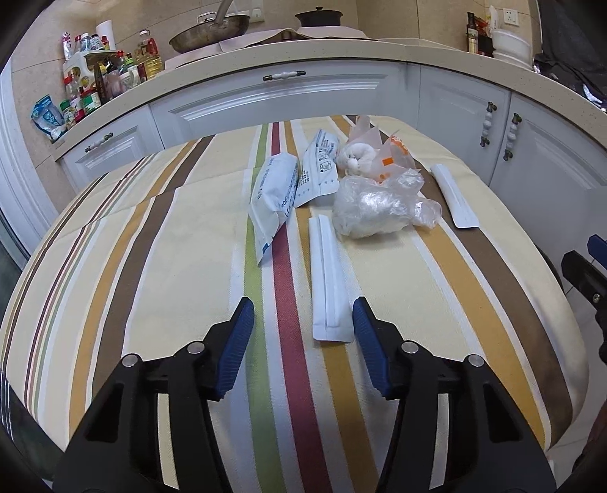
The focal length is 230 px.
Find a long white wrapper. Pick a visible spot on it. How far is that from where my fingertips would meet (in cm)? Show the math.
Where the fingertips would meet: at (304, 306), depth ≈ 13.1 cm
Long white wrapper: at (327, 280), depth ≈ 13.4 cm
Forward = object depth − fingertip depth = 13.4 − 13.1 = 0.3 cm
Right of the fingertips ≈ 1.4 cm
Down from the fingertips ≈ -1.4 cm
Straight-line distance = √(forward² + right² + down²) = √(0.3² + 1.4² + (-1.4)²) = 2.0 cm
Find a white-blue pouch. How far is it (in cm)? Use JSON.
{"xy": [274, 197], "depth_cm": 15.9}
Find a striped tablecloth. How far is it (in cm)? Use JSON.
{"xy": [151, 265], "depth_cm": 16.6}
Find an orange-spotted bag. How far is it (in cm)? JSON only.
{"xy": [379, 155], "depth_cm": 17.5}
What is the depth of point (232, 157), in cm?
29.8
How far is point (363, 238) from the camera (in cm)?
16.2
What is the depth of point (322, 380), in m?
0.100
